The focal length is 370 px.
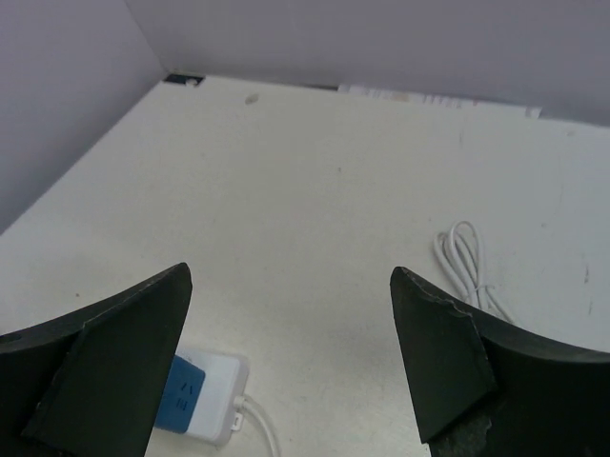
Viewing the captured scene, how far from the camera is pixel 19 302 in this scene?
537mm

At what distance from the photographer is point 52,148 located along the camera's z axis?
28.04 inches

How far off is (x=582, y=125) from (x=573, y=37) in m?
0.112

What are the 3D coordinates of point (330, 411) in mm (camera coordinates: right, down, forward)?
(24, 172, 360)

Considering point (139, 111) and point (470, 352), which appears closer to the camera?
point (470, 352)

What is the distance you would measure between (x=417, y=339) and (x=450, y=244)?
308 millimetres

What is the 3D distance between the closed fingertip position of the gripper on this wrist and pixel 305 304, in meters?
0.289

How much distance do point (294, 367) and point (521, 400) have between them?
1.160 feet

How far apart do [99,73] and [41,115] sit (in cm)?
14.3

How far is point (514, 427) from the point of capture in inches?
2.57

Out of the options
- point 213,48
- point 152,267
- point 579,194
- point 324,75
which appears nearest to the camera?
point 579,194

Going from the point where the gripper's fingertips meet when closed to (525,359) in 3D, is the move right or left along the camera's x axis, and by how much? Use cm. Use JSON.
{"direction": "right", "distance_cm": 4.3}

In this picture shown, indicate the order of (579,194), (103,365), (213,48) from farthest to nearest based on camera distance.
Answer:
(213,48)
(579,194)
(103,365)

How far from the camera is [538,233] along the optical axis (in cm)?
41.4

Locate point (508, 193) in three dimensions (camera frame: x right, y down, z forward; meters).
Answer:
(0.248, -0.049, 0.453)

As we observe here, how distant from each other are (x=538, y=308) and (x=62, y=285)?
610mm

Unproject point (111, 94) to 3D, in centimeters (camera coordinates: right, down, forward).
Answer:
(-40.7, -29.4, 77.9)

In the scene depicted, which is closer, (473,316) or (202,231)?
(473,316)

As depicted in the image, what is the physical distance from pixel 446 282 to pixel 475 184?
14.6 centimetres

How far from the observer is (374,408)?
1.157 ft

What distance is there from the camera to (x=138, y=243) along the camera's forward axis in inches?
21.62

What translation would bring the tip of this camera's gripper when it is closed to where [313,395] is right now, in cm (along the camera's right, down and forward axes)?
(1.4, 14.5, 22.2)

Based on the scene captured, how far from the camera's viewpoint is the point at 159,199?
23.41 inches

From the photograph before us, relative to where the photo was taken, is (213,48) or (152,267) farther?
(213,48)

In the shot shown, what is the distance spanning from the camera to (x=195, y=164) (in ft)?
2.048

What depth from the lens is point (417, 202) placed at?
1.563ft

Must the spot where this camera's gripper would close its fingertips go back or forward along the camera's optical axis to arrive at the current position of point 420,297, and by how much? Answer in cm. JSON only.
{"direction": "back", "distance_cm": 3.6}
